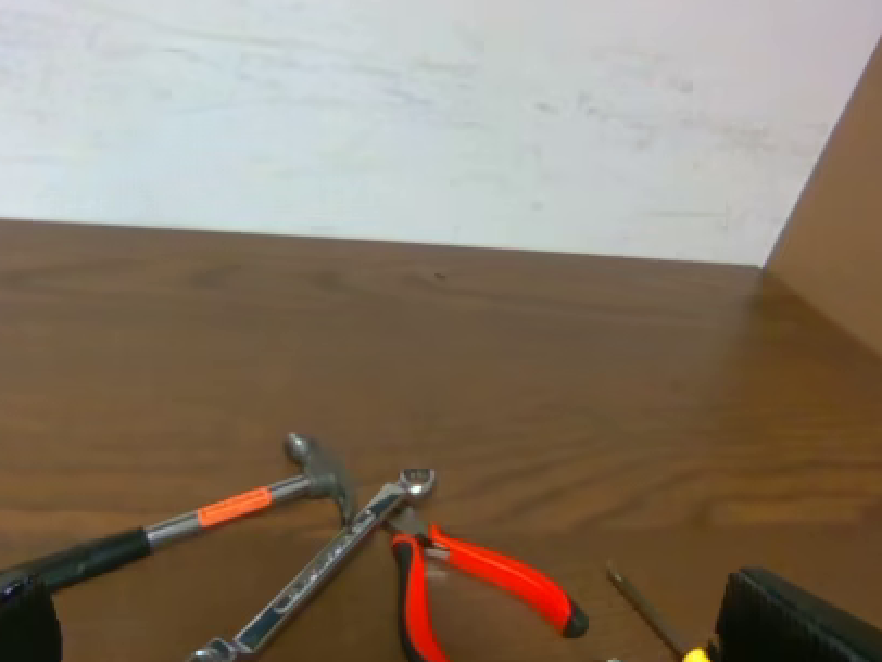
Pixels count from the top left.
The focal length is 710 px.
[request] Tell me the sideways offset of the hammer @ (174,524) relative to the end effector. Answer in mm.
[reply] Left: 89 millimeters.
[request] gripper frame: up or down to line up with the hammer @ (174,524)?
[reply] Down.
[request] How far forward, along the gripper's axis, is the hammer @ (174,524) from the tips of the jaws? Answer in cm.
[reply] ~18.3 centimeters.
